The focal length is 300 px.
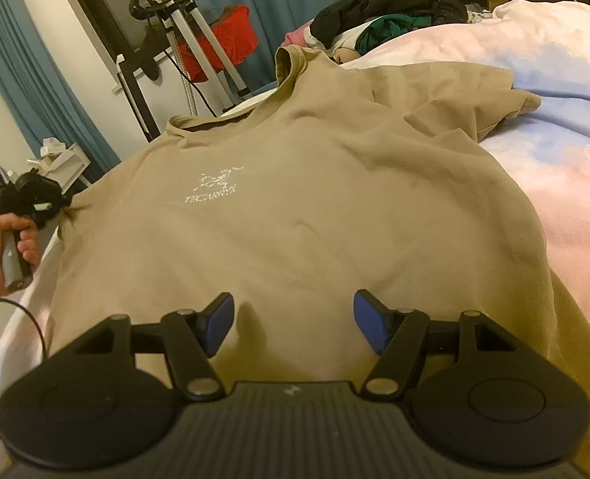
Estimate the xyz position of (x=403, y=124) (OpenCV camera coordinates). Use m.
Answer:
(0.086, -0.091, 0.220)

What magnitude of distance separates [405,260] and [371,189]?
65mm

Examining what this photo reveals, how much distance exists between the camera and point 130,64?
130.5 cm

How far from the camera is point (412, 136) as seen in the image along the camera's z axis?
0.654ft

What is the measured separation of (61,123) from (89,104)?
21.2 centimetres

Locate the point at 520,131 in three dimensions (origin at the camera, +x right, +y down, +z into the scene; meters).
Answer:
(0.193, -0.089, 0.196)

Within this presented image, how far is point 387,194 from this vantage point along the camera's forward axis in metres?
0.196

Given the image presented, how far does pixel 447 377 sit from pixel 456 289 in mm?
92

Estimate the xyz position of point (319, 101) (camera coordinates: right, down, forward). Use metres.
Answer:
(0.027, -0.148, 0.304)

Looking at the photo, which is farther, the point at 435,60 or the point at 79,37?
the point at 79,37

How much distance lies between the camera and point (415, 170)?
18.8 centimetres

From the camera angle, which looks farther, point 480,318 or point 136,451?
point 480,318

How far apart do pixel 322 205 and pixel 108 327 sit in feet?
0.540

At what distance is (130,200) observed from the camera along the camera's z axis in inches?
13.65

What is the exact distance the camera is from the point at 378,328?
10.0 centimetres

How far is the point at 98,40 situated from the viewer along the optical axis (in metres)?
1.171

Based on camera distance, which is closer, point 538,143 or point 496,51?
point 538,143

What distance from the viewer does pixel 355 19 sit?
844 mm

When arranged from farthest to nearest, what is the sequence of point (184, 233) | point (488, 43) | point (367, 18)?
point (367, 18) → point (488, 43) → point (184, 233)

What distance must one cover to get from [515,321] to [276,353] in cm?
12.0

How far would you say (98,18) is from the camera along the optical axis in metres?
1.123

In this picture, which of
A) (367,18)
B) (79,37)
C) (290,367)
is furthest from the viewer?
(79,37)

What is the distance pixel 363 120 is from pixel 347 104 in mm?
36
